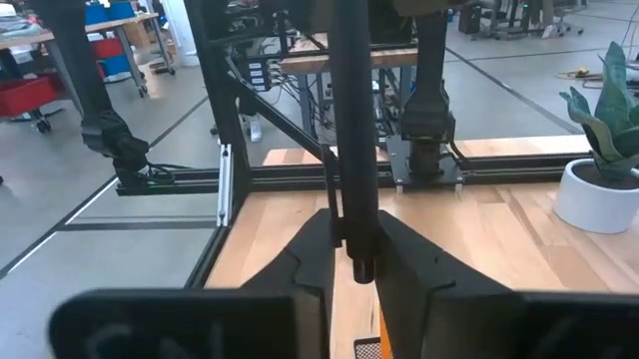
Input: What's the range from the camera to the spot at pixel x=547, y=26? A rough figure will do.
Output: around 481 cm
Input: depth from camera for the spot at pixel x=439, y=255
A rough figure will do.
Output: around 7 cm
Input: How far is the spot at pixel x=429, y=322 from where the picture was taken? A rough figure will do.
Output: around 6 cm
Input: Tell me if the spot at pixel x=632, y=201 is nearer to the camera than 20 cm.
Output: no
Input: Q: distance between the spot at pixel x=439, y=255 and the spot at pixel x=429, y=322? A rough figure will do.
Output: around 2 cm
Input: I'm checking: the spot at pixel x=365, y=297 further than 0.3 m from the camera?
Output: yes
